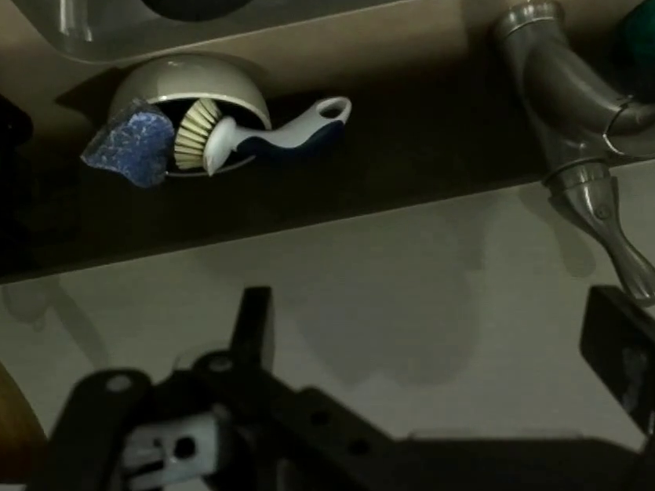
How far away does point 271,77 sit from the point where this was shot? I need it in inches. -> Close to 19.8 in.
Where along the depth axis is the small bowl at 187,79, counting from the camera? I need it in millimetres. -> Close to 455 mm.
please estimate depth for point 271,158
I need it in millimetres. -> It's 534 mm away.
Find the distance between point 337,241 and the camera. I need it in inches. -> It's roughly 21.4 in from the lens.
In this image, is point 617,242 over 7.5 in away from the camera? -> Yes
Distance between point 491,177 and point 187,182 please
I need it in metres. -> ~0.295 m
